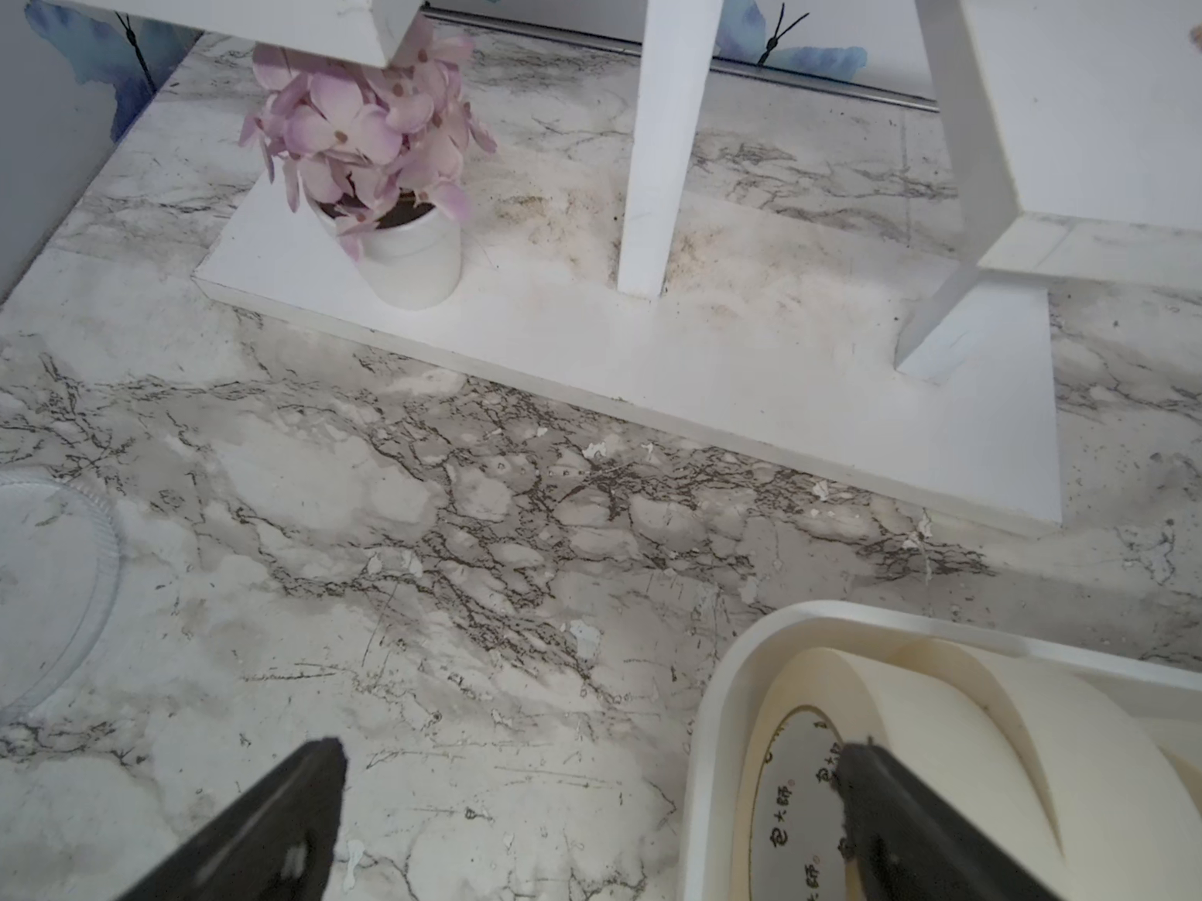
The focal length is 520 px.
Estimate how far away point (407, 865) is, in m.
0.21
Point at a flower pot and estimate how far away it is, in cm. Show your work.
Location: (408, 265)
Edges: (366, 280), (459, 248)
Size in the image = √((459 − 366)² + (280 − 248)²) = 98 px
Actual size ≈ 4.8 cm
Distance = focal length × actual size / size in the image = 520 × 4.8 / 98 = 25.5 cm
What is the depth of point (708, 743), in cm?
16.8
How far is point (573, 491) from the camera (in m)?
0.27
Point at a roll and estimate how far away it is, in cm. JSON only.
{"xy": [1141, 859], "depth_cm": 11.4}
